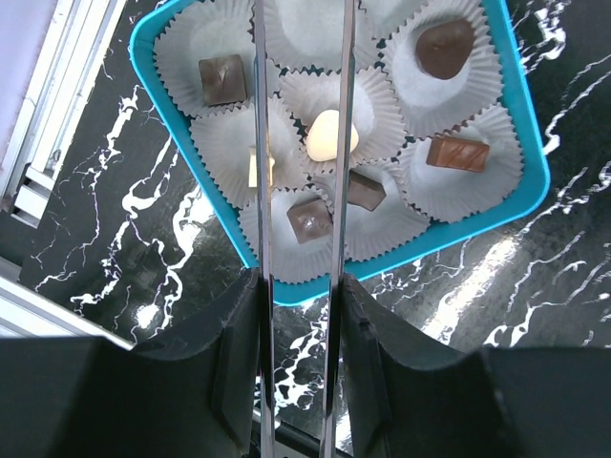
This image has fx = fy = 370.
Query: If this photo were cropped to just its left half, would most of the paper cup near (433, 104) survive the crop?
[1] no [2] yes
Result: 1
Query: If this photo were flipped horizontally, which side would the paper cup be on, left or right?
[1] right [2] left
Result: 2
